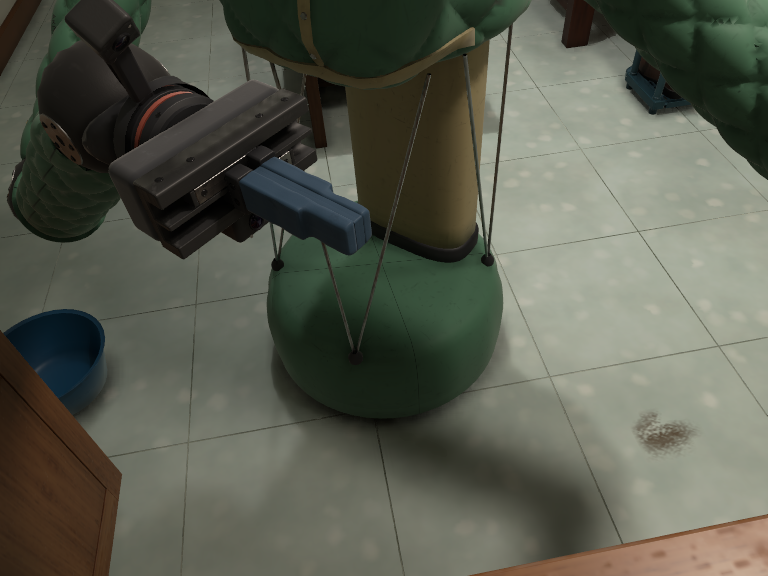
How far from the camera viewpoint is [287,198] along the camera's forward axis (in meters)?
0.311

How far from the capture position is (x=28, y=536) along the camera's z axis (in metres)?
0.818

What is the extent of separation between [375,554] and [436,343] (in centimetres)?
40.4

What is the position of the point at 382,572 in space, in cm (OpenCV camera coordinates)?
(-0.3, 51.1, 107.5)

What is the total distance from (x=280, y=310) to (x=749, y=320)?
1.089 meters

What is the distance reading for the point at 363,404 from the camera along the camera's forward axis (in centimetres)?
123.3

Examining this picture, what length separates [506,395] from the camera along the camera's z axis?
51.51 inches

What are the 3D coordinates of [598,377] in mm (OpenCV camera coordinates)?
(476, 198, 1326)

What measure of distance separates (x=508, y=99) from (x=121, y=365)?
1540mm

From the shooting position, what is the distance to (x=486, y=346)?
125.2cm

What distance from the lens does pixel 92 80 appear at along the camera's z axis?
0.363 m

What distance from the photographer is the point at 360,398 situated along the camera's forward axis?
3.992 feet

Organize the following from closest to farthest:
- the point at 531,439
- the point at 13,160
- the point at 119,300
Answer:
1. the point at 531,439
2. the point at 119,300
3. the point at 13,160

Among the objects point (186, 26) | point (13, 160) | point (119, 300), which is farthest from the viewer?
point (186, 26)

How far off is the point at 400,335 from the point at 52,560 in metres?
0.665

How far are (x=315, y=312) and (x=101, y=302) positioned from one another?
69.9 centimetres

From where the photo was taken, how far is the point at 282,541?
112.2 centimetres

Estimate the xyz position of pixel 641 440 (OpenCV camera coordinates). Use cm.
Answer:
(52.5, 31.1, 121.9)

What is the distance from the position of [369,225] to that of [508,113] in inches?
74.83

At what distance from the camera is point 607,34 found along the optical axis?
7.942 ft

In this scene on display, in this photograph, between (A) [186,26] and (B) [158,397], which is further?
(A) [186,26]

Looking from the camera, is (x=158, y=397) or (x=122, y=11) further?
(x=158, y=397)

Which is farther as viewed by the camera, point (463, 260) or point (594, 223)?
point (594, 223)
